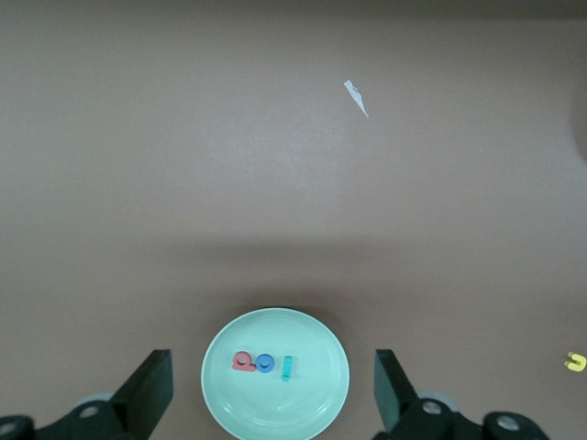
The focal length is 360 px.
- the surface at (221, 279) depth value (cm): 48.6
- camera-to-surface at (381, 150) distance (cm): 47.5
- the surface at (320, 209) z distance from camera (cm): 48.0
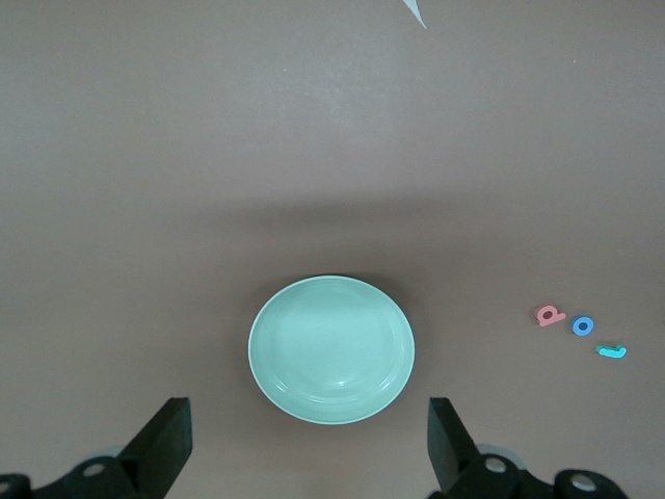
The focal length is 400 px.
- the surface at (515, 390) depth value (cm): 52.0
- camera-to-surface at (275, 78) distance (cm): 42.3
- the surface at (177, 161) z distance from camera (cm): 44.6
